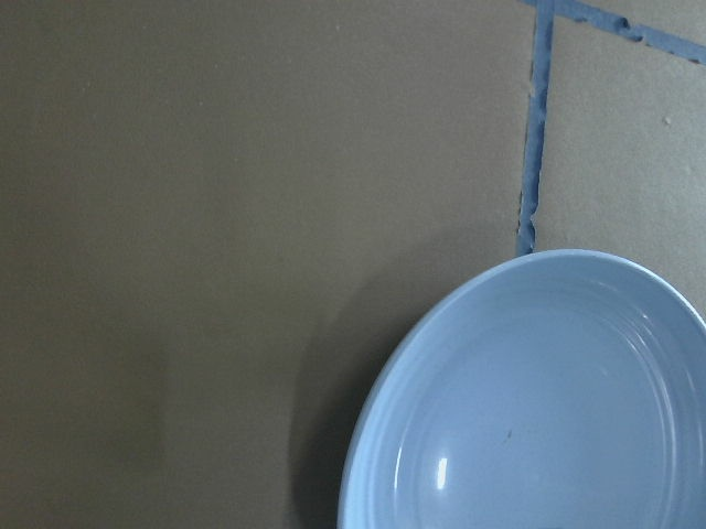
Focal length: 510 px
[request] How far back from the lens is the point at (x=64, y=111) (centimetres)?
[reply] The point at (x=64, y=111) lies at roughly 17.5 cm from the camera.
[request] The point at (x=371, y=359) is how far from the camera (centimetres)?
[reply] The point at (x=371, y=359) appears at a camera distance of 20.9 cm.
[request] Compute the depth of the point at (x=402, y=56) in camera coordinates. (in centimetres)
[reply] The camera sees the point at (x=402, y=56) at a depth of 21.6 cm.
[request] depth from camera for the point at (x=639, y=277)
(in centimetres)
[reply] Along the camera's viewing axis, the point at (x=639, y=277) is 22.5 cm out.
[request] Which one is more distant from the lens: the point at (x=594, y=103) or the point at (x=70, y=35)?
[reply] Of the point at (x=594, y=103) and the point at (x=70, y=35), the one farther from the camera is the point at (x=594, y=103).
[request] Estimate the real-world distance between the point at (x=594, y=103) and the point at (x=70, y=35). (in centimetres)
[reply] distance from the point at (x=594, y=103) to the point at (x=70, y=35) is roughly 22.7 cm
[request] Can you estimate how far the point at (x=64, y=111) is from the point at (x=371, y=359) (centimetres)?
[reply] The distance separating the point at (x=371, y=359) and the point at (x=64, y=111) is roughly 14.4 cm.
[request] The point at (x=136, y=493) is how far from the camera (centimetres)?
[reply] The camera sees the point at (x=136, y=493) at a depth of 18.0 cm.
